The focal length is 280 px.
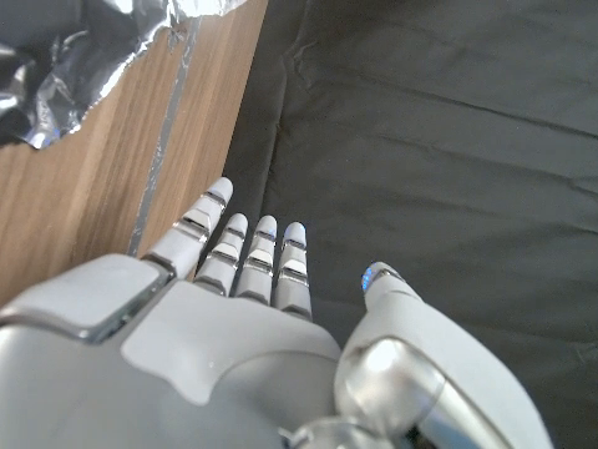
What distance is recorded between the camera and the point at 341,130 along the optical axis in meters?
0.532

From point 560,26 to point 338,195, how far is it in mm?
523

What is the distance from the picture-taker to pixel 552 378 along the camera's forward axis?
54.8cm

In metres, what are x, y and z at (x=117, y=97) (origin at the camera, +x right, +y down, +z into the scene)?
(-0.113, -0.073, 0.164)

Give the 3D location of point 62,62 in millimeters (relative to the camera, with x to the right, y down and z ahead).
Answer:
(-106, -67, 116)

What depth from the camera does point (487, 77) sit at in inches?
22.55

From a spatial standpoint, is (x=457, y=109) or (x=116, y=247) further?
(x=457, y=109)

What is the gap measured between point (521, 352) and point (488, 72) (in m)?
0.485

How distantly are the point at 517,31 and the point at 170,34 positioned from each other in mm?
667

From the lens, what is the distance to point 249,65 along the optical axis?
20.07 inches

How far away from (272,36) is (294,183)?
262 mm

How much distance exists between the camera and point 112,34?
0.460 ft

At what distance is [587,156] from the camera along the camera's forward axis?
1.930 feet

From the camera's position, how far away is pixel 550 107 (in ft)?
1.916

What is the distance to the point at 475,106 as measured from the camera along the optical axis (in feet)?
1.859

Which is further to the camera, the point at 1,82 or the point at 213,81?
the point at 213,81

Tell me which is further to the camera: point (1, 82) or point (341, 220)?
point (341, 220)
